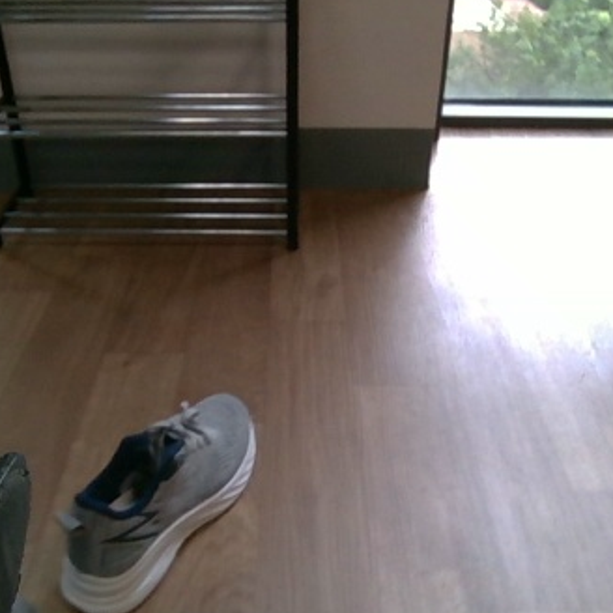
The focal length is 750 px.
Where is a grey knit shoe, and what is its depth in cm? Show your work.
Pixel: (176, 473)
Opposite edges: (64, 595), (241, 402)
Apparent size = sqrt((241 - 64)**2 + (595 - 402)**2) = 262 px
Real size ~ 24.3 cm
Depth = focal length * real size / apparent size = 750 * 24.3 / 262 = 69.6 cm
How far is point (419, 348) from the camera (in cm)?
95.9
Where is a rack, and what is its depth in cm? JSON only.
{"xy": [43, 215], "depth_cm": 123.7}
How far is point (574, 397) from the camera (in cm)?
88.0
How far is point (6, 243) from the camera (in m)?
1.197
